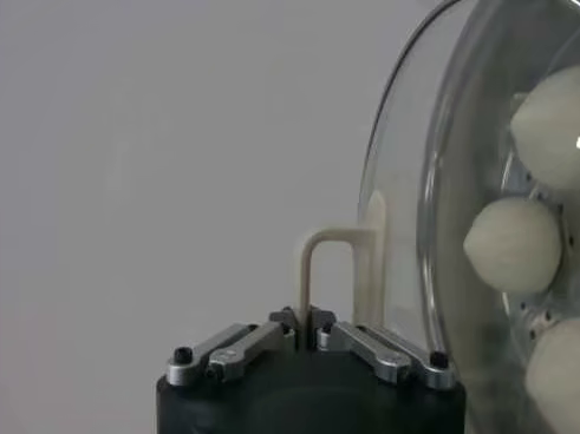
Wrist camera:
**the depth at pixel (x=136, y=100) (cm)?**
52 centimetres

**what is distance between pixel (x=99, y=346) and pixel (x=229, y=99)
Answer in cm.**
38 centimetres

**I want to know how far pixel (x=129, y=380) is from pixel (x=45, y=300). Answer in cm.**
16 centimetres

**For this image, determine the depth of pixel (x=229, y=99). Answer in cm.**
51 centimetres

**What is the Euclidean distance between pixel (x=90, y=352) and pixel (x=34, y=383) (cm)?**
9 centimetres

